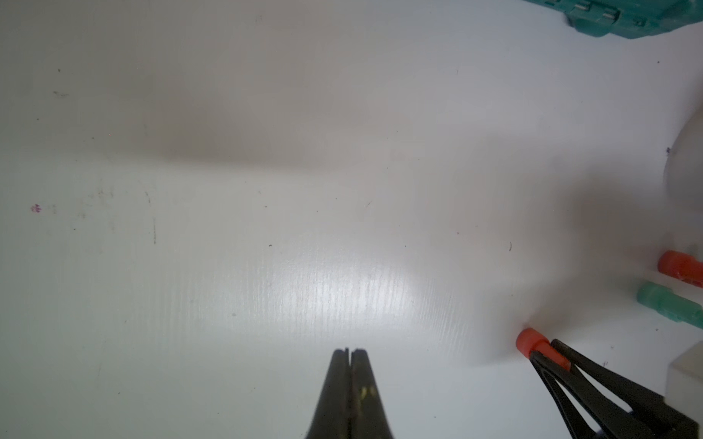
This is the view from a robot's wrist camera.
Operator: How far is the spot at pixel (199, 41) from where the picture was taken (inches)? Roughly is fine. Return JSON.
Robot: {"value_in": 6}
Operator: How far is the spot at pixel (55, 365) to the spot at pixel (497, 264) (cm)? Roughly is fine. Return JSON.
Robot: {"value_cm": 33}
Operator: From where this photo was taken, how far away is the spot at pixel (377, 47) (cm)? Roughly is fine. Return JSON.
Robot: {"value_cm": 16}
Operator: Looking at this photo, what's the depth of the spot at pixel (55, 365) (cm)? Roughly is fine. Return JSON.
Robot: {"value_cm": 16}
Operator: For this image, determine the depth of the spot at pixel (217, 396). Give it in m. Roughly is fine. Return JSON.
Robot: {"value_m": 0.19}
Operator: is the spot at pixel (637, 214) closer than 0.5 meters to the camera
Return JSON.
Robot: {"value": true}
